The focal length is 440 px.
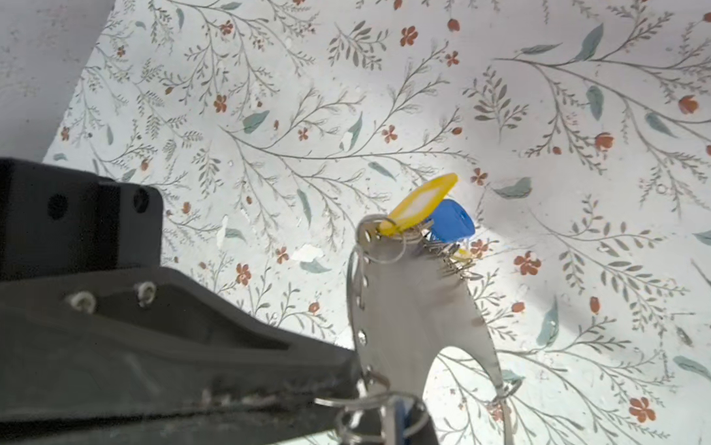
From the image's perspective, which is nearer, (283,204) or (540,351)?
(540,351)

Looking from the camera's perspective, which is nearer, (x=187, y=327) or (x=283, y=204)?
(x=187, y=327)

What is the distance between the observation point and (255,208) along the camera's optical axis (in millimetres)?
420

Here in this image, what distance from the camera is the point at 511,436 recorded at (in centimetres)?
29.6

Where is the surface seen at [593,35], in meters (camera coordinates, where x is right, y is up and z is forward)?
(0.169, 0.124, 0.286)

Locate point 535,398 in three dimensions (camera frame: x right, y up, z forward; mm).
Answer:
(122, -110, 293)

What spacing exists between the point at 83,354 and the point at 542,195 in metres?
0.279

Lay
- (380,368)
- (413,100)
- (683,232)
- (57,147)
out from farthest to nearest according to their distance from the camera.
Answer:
(57,147) → (413,100) → (683,232) → (380,368)

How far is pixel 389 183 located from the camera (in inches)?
13.97

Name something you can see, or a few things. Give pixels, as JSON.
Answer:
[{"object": "keyring", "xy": [406, 321]}]

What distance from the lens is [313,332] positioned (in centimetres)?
38.0

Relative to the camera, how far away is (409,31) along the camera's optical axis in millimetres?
355

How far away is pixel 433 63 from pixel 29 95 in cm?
54.4

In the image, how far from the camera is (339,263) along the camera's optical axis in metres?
0.373

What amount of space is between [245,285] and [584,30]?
34.3cm

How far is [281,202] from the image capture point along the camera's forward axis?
0.406 metres

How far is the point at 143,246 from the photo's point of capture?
0.487 feet

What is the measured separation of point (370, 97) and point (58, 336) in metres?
0.309
